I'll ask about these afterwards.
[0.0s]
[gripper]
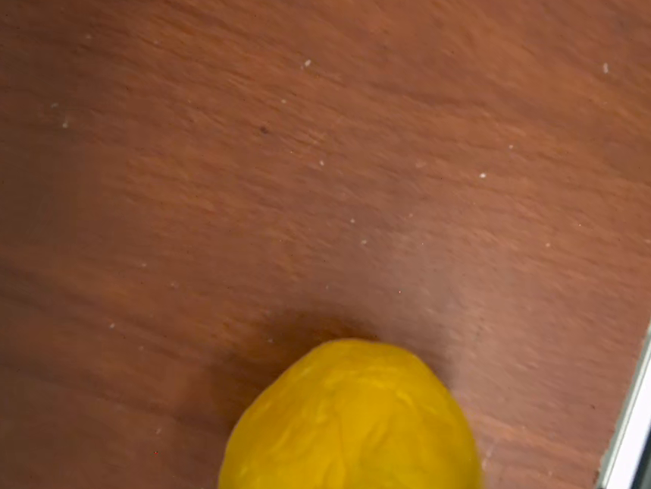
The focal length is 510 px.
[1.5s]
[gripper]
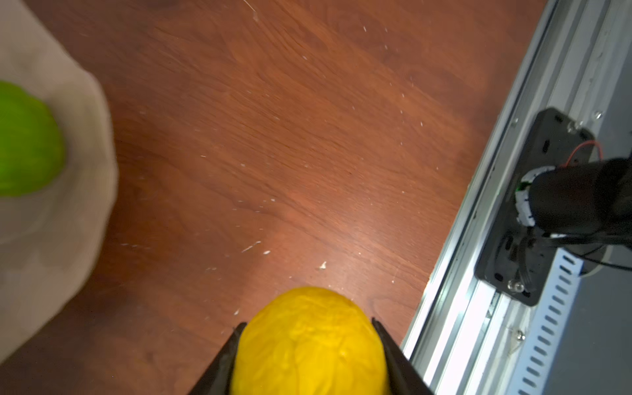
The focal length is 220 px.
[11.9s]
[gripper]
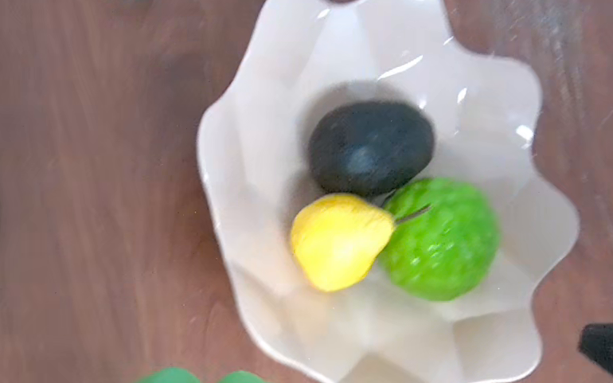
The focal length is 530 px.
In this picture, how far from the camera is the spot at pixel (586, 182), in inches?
19.8 inches
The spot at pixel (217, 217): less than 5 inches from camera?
no
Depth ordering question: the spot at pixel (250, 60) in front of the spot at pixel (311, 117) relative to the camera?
yes
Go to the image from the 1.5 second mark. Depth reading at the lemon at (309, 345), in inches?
2.4 inches
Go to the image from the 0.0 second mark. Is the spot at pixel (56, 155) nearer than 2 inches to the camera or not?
no
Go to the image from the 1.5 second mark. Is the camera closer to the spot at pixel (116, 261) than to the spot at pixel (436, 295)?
yes
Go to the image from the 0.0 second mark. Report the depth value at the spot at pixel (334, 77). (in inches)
5.4 inches
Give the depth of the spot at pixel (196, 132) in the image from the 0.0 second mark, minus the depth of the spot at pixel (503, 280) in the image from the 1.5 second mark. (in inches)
-3.9 inches
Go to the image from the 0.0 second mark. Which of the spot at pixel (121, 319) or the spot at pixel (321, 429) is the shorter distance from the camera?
the spot at pixel (321, 429)
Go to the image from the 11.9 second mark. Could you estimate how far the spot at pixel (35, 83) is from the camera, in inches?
12.7 inches
